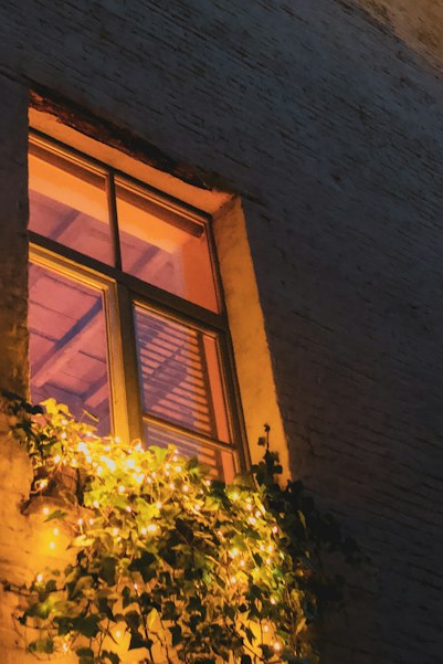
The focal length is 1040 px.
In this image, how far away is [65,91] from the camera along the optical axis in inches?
224

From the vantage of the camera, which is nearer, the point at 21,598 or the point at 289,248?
the point at 21,598

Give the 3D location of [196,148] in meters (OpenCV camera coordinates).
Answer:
(-0.15, -1.13, 6.31)

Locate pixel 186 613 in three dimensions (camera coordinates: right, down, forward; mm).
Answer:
(-148, 1078, 4270)

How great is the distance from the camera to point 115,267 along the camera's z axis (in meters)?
5.60

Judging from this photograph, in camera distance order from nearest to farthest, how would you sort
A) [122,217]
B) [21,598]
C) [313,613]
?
[21,598]
[313,613]
[122,217]

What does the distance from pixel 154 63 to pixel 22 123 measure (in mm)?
1510

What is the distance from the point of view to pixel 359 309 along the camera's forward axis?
6.54 meters

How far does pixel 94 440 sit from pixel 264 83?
3677 mm

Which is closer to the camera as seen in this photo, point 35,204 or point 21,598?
point 21,598

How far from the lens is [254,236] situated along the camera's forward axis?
6.22 metres

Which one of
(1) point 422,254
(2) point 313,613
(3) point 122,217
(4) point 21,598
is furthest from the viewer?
(1) point 422,254

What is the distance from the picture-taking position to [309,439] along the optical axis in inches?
220

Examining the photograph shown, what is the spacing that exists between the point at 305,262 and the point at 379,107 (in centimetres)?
252

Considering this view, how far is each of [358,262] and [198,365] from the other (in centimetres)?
163

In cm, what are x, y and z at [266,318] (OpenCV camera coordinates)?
(24, -8, 584)

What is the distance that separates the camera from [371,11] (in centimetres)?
932

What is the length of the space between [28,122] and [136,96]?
98 cm

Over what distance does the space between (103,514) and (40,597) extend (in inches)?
17.2

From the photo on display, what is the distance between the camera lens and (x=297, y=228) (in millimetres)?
6567

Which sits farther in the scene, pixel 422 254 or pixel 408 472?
pixel 422 254

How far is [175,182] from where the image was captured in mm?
6184

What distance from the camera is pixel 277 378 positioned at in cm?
563
